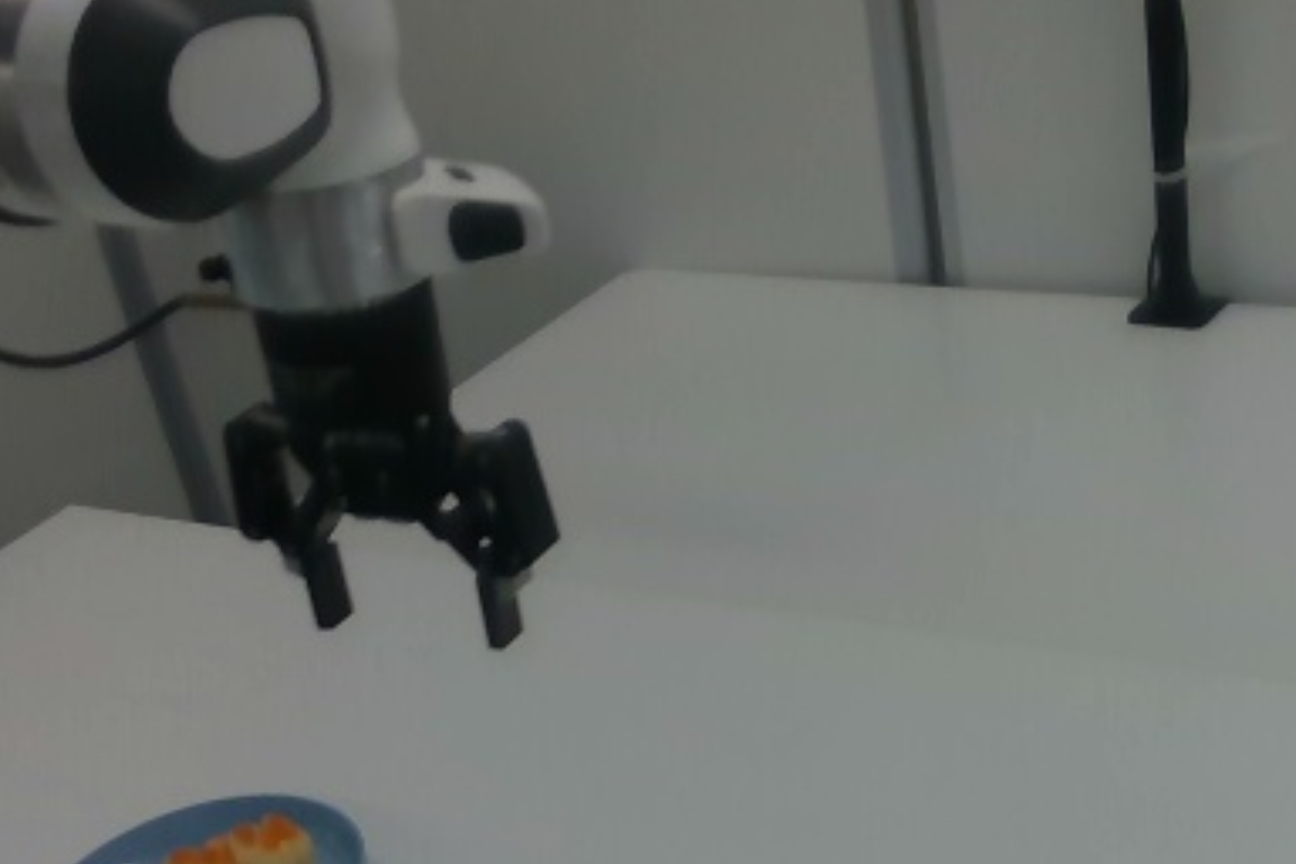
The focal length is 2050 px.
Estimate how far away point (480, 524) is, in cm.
91.6
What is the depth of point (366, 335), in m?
0.843
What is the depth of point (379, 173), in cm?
81.4
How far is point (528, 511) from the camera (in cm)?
90.3
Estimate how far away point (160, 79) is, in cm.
70.2
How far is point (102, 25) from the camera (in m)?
0.694
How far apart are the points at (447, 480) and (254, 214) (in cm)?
14.6
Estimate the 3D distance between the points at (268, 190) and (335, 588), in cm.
21.2
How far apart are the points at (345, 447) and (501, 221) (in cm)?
12.5
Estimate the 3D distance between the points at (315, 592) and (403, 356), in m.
0.144
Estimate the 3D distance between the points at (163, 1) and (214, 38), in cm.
2.0
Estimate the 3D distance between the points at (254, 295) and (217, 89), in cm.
12.3
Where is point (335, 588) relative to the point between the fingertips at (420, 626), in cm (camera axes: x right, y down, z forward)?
-4.1, -1.8, 0.8
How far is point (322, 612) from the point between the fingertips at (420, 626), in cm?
4.6
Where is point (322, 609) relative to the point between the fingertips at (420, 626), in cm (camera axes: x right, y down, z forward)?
-4.6, -0.8, 0.2
